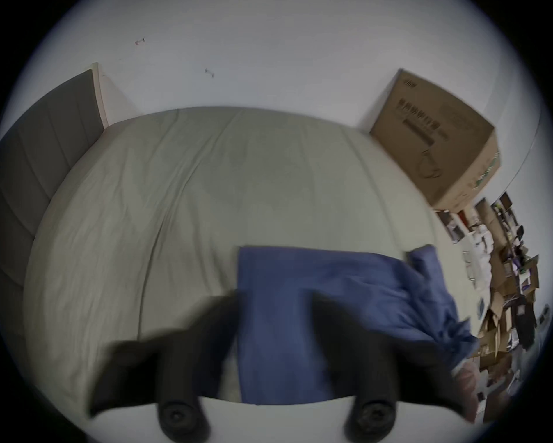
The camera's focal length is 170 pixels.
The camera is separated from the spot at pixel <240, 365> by 14.7 centimeters.
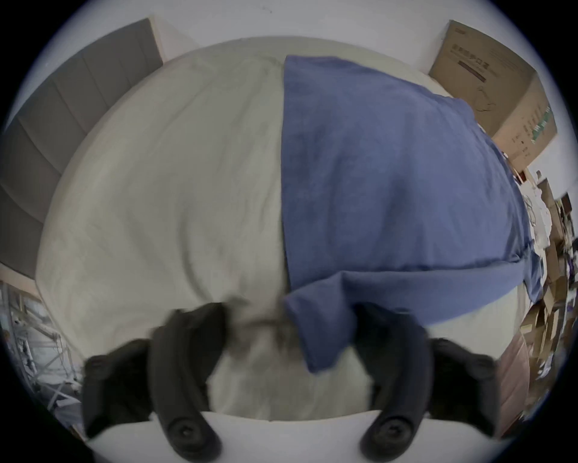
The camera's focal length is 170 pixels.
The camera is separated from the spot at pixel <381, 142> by 14.0 centimeters.
